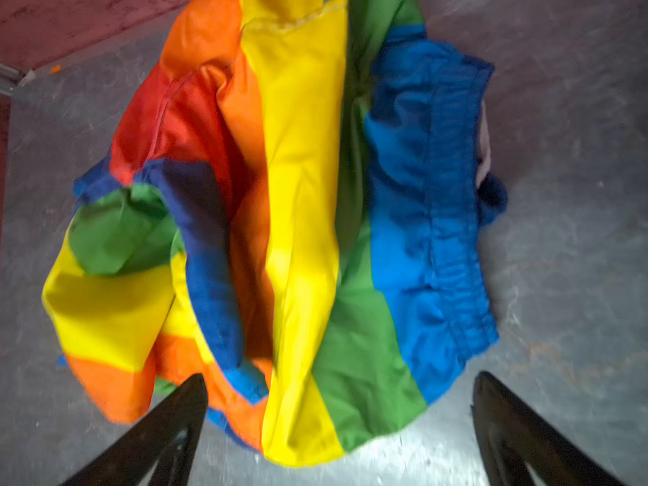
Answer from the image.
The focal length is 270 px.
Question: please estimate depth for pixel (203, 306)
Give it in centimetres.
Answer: Depth: 16.3 centimetres.

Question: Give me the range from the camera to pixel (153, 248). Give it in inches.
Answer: Pixel (153, 248) sits about 7.9 inches away.

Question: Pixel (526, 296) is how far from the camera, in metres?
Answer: Pixel (526, 296) sits about 0.170 metres away.

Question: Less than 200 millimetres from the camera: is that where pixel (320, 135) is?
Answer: Yes

